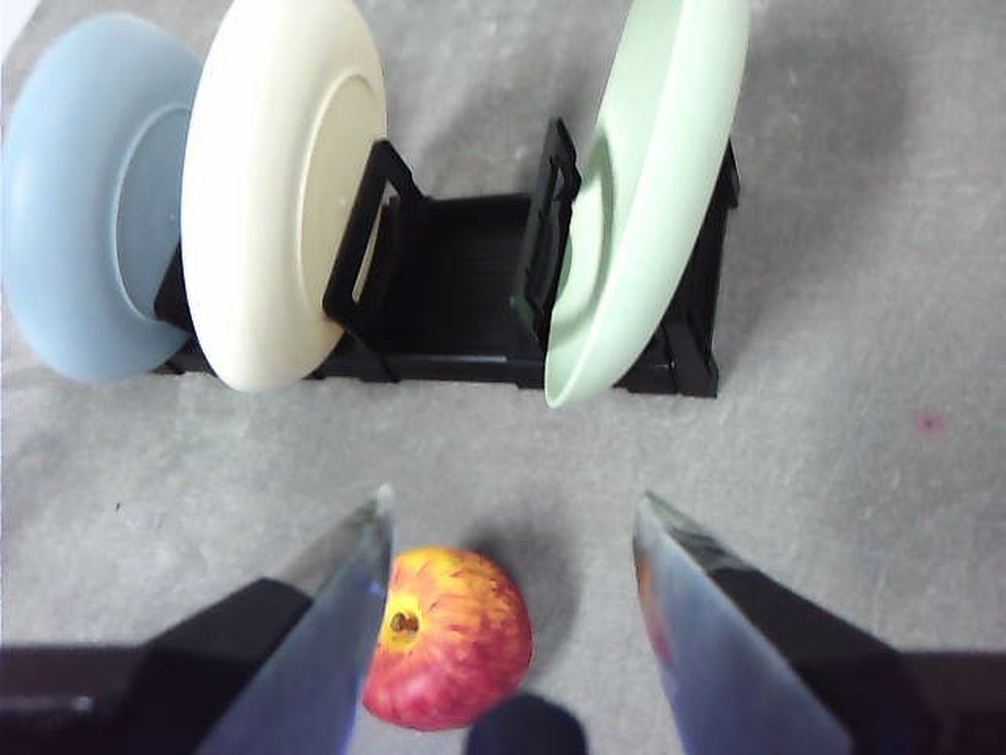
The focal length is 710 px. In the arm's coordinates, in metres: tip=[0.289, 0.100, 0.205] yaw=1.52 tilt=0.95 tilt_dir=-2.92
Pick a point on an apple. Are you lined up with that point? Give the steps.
Apple: at (445, 636)
Going straight down, the gripper lands at: (678, 663)
Gap right in the picture ≈ -0.077 m
Gap up in the picture ≈ 0.005 m
Picture right, in the arm's axes = (cos(yaw), sin(yaw)) = (cos(1.52), sin(1.52)) = (0.051, 0.999)
Picture up, in the arm's axes = (-sin(yaw), cos(yaw)) = (-0.999, 0.051)
Move = gap right × picture right + gap up × picture up = -0.077 × (0.051, 0.999) + 0.005 × (-0.999, 0.051) = (-0.009, -0.077) m
New position = tip + move = (0.289, 0.100) + (-0.009, -0.077) = (0.280, 0.023) m
Length of the move = √((-0.009)² + (-0.077)²) = 0.078 m
Lined up (within 0.02 m)? 0.078 ≥ 0.02, so no
